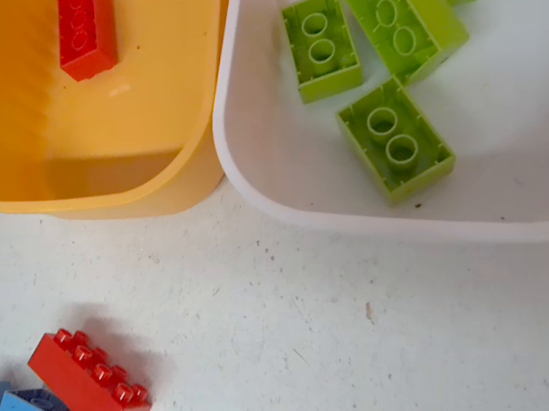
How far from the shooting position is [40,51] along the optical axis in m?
0.321

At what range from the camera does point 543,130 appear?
0.249 meters

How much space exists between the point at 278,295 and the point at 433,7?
147 millimetres

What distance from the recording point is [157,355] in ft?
0.878

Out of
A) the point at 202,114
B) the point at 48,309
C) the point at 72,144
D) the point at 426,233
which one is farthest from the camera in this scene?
the point at 72,144

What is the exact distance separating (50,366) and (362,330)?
163 mm

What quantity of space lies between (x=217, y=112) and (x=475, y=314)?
14.2 cm

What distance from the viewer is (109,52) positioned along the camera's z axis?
31.1 centimetres

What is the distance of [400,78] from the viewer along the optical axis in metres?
0.257

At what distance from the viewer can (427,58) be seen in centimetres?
24.2

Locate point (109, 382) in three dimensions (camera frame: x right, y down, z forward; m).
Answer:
(-0.087, 0.087, 0.246)

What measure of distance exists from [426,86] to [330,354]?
0.135 meters

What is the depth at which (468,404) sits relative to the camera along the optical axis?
0.754ft

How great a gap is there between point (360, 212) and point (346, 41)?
0.270 ft

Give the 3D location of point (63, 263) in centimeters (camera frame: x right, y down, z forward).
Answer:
(-13.6, 3.5, 29.7)

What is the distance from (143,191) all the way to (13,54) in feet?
0.537

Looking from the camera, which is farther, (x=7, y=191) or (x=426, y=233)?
(x=7, y=191)

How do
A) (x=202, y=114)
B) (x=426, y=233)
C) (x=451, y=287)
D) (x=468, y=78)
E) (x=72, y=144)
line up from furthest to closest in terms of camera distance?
1. (x=72, y=144)
2. (x=468, y=78)
3. (x=451, y=287)
4. (x=202, y=114)
5. (x=426, y=233)

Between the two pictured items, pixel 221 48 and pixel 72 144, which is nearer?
pixel 221 48

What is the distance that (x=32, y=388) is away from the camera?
281 millimetres

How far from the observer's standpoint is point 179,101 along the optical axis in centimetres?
30.1

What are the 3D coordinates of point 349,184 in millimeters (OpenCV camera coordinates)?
(35, -10, 262)

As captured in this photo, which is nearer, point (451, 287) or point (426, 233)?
point (426, 233)
